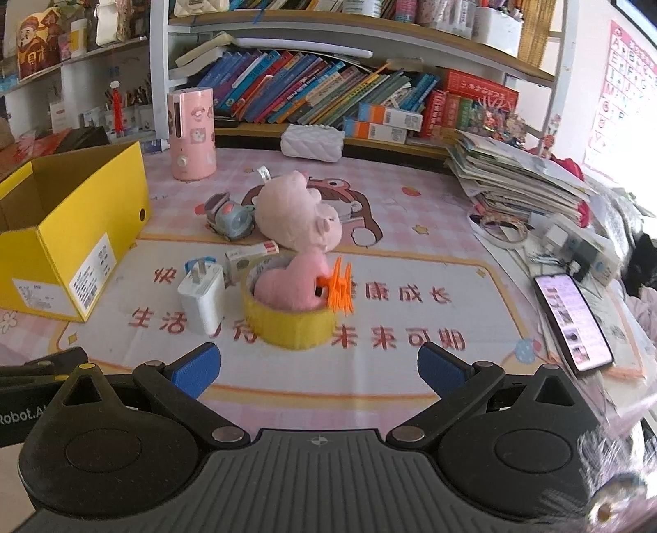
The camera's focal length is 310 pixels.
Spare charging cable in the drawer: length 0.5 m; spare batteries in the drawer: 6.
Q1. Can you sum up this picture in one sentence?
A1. A robot gripper is in front of a cluttered desk with plush toys, a roll of yellow tape, a lit phone and a yellow box, with shelves of books behind.

Q2. please estimate depth for the orange clip at pixel (341, 287)
A2. 0.245 meters.

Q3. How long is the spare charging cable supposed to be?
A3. 0.5 m

Q4. how far away is the lit phone at pixel (573, 320) from the camera in this shot
A4. 0.279 meters.

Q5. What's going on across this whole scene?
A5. A desk covered with a pink checked mat with Chinese writing holds soft toys, a roll of tape, a yellow cardboard box and a lit phone. Shelves packed with colourful books stand behind it, and papers are stacked on the right. Dark gripper parts fill the bottom of the view.

Q6. Find how much deeper the pink cylinder at pixel (193, 135) is than the surface at (90, 195) in this image.
A6. 0.205 meters.

